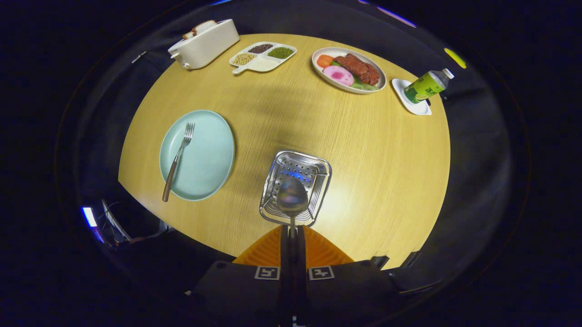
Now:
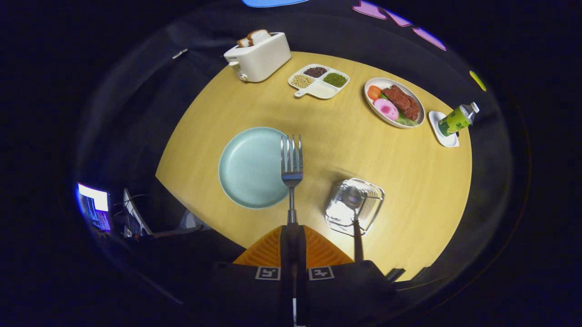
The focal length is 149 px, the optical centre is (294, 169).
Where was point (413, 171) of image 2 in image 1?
[378, 141]
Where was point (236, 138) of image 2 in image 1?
[174, 126]
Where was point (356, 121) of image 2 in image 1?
[302, 89]
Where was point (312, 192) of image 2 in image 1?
[253, 173]
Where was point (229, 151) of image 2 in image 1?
[169, 142]
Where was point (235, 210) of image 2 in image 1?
[183, 205]
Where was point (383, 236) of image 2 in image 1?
[351, 219]
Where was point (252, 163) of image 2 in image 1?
[191, 150]
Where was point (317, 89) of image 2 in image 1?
[259, 63]
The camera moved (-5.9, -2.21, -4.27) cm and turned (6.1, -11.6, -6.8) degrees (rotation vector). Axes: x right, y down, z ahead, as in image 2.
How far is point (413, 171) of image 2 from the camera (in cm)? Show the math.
Match in image 1: (378, 141)
Lens distortion: too large to triangulate
Depth by eye: about 28.0 cm
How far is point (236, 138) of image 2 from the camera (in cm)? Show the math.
Match in image 1: (174, 126)
Lens distortion: too large to triangulate
Depth by eye: about 34.7 cm
